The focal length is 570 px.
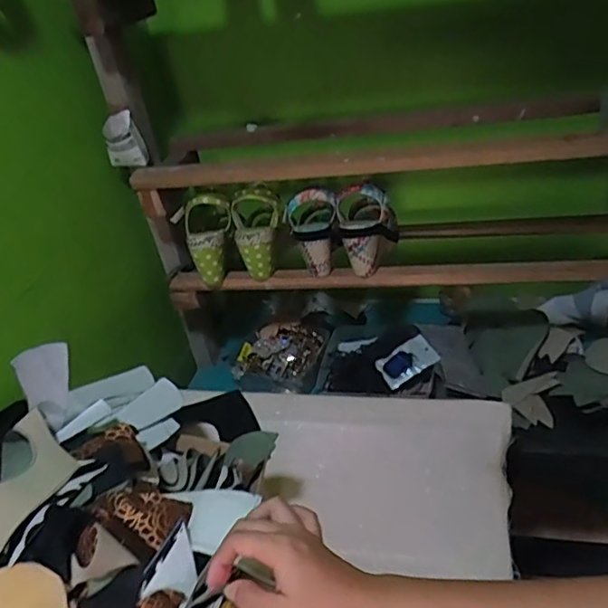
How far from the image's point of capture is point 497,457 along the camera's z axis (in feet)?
2.404

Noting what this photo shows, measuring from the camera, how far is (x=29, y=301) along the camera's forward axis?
791 millimetres

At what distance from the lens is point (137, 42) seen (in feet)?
3.562

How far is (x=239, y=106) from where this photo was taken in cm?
120.1

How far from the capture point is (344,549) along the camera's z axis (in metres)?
0.669

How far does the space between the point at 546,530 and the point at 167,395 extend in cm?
88.3

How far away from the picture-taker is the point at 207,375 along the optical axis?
1.192m

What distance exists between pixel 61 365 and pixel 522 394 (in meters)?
0.714

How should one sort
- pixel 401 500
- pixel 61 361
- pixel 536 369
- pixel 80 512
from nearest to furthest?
pixel 80 512, pixel 61 361, pixel 401 500, pixel 536 369

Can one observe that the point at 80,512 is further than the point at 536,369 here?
No

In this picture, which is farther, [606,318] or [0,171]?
[606,318]

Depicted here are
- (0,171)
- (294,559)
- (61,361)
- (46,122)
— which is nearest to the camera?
(294,559)

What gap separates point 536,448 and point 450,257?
38.6cm

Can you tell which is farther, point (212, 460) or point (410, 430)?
point (410, 430)

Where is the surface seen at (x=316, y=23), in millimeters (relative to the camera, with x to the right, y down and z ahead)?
(23, -522, 1070)

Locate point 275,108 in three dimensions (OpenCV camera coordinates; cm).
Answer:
(-6.3, -43.5, 127.3)

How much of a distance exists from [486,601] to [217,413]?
53.3 cm

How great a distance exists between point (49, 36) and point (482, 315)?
856 millimetres

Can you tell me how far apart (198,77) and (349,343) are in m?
0.620

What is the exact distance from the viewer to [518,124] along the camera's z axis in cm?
88.4

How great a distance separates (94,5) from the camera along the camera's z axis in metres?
0.771

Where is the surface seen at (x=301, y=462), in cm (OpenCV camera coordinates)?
(-0.3, 21.2, 76.4)

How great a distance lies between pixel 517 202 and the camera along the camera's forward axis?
1.113 m
